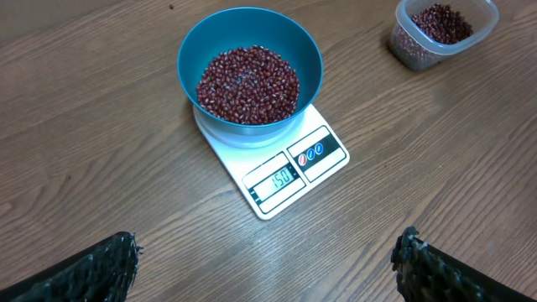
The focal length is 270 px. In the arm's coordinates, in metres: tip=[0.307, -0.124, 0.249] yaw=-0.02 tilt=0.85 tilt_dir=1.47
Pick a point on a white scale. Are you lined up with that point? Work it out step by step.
White scale: pixel (280, 163)
Where the gripper would land if it went straight down: (248, 260)
Offset right in the picture: about 0.037 m
Offset up in the picture: about 0.119 m
Picture right, in the arm's axes = (cos(yaw), sin(yaw)) = (cos(-0.02), sin(-0.02)) = (1.000, -0.020)
Picture up, in the arm's axes = (-sin(yaw), cos(yaw)) = (0.020, 1.000)
Move = offset right * picture right + offset up * picture up = 0.037 * (1.000, -0.020) + 0.119 * (0.020, 1.000) = (0.039, 0.118) m
New position = tip + move = (0.307, -0.124) + (0.039, 0.118) = (0.346, -0.006) m
Length of the move = sqrt(0.039^2 + 0.118^2) = 0.124 m
Lined up (within 0.02 m)? 0.124 >= 0.02, so no
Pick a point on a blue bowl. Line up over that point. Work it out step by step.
Blue bowl: pixel (241, 26)
Where the gripper would land if it went straight down: (248, 260)
Offset right in the picture: about -0.023 m
Offset up in the picture: about 0.283 m
Picture right, in the arm's axes = (cos(yaw), sin(yaw)) = (cos(-0.02), sin(-0.02)) = (1.000, -0.020)
Picture up, in the arm's axes = (-sin(yaw), cos(yaw)) = (0.020, 1.000)
Move = offset right * picture right + offset up * picture up = -0.023 * (1.000, -0.020) + 0.283 * (0.020, 1.000) = (-0.017, 0.283) m
New position = tip + move = (0.307, -0.124) + (-0.017, 0.283) = (0.290, 0.159) m
Length of the move = sqrt((-0.017)^2 + 0.283^2) = 0.284 m
Already lined up (within 0.02 m)? 0.284 >= 0.02, so no
